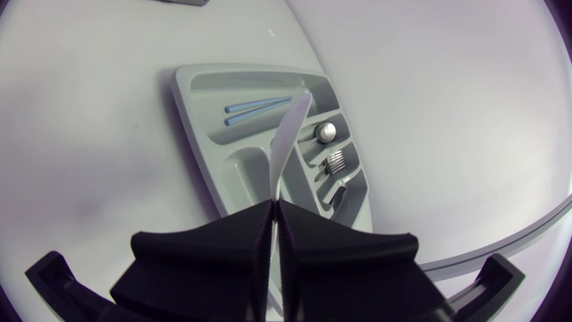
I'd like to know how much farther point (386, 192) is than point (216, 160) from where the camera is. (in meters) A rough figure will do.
0.50
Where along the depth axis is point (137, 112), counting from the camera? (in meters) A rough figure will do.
0.14
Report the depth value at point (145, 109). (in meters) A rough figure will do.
0.15
